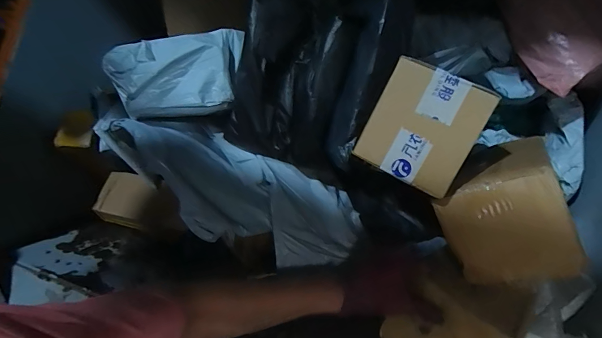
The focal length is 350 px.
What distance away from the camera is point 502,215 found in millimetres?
433

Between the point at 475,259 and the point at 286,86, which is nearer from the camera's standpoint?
the point at 475,259

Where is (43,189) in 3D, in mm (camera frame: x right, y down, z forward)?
(-529, 42, 710)

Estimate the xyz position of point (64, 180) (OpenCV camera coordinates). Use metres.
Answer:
(-0.496, 0.024, 0.725)

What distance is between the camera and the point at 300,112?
1.821 ft

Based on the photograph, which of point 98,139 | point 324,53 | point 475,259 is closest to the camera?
point 475,259

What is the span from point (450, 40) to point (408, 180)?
323 mm

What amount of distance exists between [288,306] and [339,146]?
0.24 metres

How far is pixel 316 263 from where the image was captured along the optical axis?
0.52 metres

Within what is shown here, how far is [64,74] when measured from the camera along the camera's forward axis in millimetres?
864

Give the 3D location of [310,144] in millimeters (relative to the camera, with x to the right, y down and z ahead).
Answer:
(16, -41, 589)

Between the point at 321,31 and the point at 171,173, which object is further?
the point at 321,31

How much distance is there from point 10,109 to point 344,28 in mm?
608

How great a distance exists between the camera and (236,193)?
537 millimetres

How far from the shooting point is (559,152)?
0.60m

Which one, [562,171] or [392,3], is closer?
[392,3]

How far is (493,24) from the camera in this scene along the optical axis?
59.6 centimetres

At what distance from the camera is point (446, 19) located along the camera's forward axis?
2.029 ft

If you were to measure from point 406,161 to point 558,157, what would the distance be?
351mm

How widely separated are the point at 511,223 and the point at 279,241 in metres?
0.31

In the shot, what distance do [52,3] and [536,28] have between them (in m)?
0.96

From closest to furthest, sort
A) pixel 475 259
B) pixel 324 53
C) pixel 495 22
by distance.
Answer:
pixel 475 259 → pixel 324 53 → pixel 495 22

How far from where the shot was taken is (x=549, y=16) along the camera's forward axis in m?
0.55
